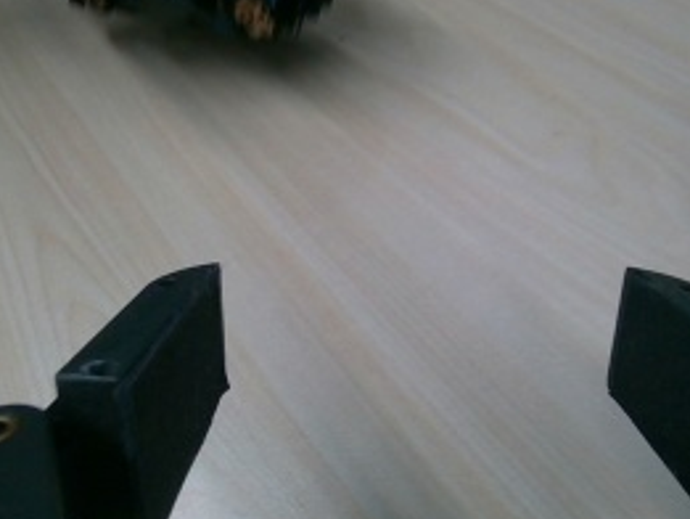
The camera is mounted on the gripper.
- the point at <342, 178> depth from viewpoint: 21 cm
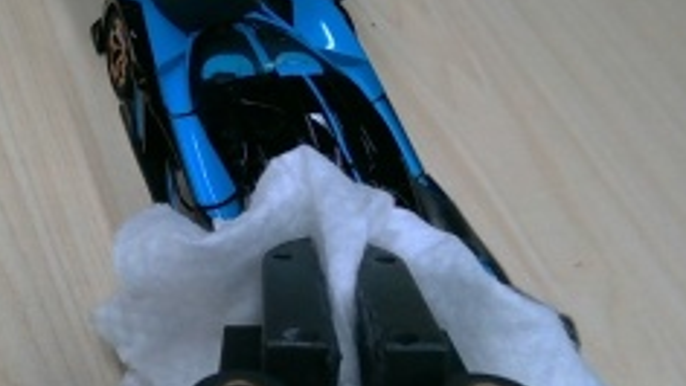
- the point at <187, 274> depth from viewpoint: 9 cm
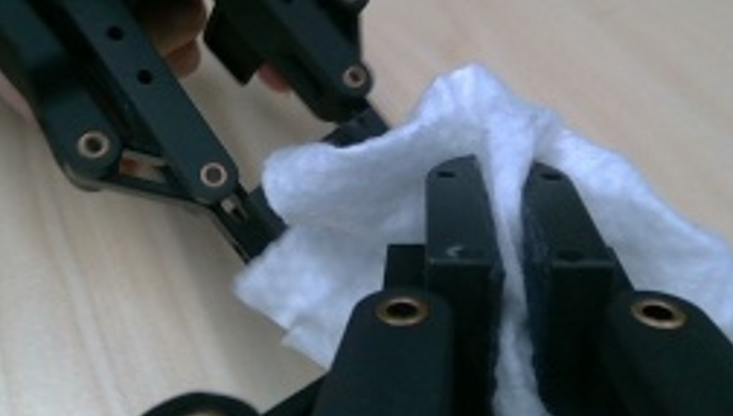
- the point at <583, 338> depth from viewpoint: 7 cm
